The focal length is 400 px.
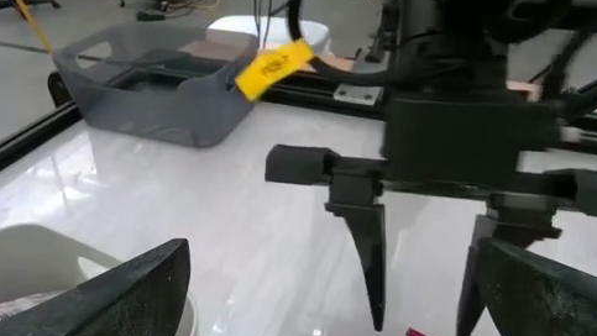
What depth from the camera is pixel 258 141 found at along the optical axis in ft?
1.451

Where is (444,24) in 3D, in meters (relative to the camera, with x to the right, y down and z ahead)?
(0.066, -0.065, 0.186)

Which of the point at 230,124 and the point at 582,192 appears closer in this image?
the point at 582,192

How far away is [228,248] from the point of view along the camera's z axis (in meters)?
0.314

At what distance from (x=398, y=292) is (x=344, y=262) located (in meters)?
0.046

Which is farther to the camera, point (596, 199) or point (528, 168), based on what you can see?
point (528, 168)

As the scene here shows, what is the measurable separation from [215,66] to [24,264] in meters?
0.393

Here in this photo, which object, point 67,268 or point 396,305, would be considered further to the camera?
point 396,305

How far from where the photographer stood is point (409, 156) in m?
0.157

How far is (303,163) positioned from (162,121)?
0.878ft

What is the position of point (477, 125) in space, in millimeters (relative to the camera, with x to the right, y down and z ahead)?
(65, -15, 146)

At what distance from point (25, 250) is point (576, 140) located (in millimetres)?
488

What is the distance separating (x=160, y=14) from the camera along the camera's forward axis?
11.302 feet

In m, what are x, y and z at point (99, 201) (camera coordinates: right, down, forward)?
(-0.181, 0.031, 0.361)

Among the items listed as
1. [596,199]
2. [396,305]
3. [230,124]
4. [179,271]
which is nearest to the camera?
[179,271]

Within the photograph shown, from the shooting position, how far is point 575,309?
0.235 feet

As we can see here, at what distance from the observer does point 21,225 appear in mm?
215

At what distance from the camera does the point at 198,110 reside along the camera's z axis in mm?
404

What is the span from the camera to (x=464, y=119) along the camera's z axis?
0.481 feet

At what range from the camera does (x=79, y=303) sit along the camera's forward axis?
6.8cm

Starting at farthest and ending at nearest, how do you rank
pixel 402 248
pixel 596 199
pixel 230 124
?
pixel 230 124
pixel 402 248
pixel 596 199

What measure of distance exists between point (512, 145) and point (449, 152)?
2.1 centimetres

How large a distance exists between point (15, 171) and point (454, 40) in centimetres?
42.1
